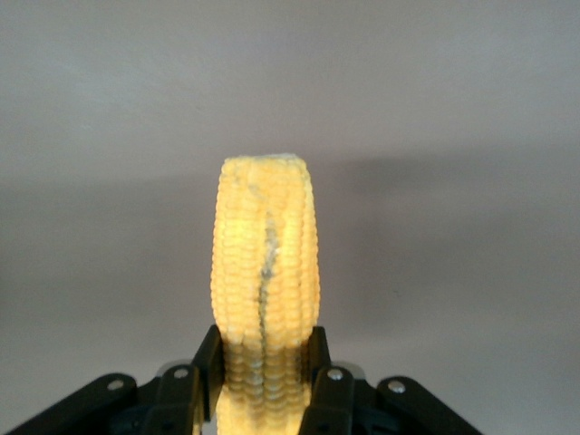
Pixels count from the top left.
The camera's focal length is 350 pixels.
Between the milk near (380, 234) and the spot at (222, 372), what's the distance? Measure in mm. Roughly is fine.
Milk not visible

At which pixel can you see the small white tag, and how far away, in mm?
Can't see any small white tag

